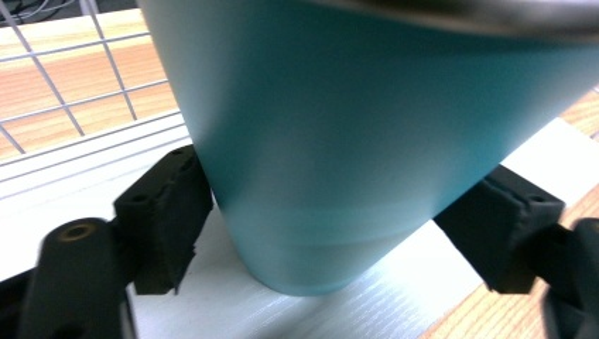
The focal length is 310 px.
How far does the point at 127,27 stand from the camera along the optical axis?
255 mm

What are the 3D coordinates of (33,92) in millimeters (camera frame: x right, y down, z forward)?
(-169, -49, 193)

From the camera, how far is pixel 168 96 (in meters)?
0.200

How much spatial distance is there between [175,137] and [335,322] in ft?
0.380

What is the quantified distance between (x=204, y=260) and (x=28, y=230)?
7.1 cm

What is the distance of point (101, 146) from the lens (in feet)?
0.494

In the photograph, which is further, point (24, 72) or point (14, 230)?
point (24, 72)

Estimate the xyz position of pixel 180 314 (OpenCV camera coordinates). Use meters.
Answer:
(-0.043, 0.052, 0.110)

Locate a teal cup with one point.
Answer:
(368, 127)

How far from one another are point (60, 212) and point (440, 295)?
0.161 meters

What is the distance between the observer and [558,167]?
0.177 meters

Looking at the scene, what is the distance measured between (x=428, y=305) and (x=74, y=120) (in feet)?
0.583

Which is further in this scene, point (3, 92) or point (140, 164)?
point (3, 92)

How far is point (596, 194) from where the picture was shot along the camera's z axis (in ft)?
0.623

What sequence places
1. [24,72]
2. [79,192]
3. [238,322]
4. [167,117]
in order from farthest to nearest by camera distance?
[24,72] → [167,117] → [79,192] → [238,322]

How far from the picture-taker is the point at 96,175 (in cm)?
14.0

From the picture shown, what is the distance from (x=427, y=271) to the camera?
0.129m

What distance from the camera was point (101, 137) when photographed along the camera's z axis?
0.154m
